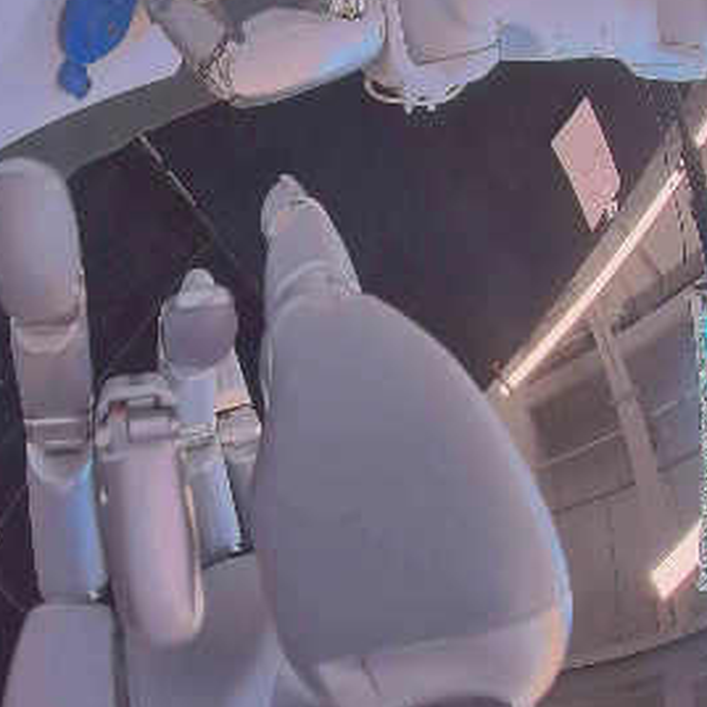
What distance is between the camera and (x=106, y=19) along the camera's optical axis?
0.155 m

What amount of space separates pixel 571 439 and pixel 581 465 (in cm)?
19.7

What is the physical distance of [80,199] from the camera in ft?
2.241

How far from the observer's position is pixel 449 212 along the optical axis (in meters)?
1.034

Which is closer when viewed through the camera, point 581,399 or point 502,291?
point 502,291

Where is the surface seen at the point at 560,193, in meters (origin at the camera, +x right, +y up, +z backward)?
(0.683, 0.403, -1.030)

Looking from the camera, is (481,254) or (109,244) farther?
(481,254)

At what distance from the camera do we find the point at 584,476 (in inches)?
97.04

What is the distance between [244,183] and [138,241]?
34.0 cm

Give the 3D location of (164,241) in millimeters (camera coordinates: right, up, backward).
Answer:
(-503, 242, -858)

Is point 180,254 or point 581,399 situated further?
point 581,399

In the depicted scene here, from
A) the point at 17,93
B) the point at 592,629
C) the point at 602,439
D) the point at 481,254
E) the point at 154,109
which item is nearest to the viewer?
the point at 17,93

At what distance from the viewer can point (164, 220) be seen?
87.5cm

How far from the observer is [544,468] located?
2.746 metres

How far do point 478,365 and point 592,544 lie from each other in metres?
1.910

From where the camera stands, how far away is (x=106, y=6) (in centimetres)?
14.8

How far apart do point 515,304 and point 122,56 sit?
46.23 inches

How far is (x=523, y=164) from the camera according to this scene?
99.6 cm

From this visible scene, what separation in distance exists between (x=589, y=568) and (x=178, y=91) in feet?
9.581

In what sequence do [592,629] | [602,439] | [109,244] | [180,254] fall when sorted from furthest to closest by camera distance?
1. [602,439]
2. [592,629]
3. [180,254]
4. [109,244]

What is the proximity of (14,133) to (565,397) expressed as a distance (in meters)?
3.392

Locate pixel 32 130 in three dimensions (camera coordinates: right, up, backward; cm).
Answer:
(-23.3, 13.3, -17.6)

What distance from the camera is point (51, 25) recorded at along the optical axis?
0.431 feet
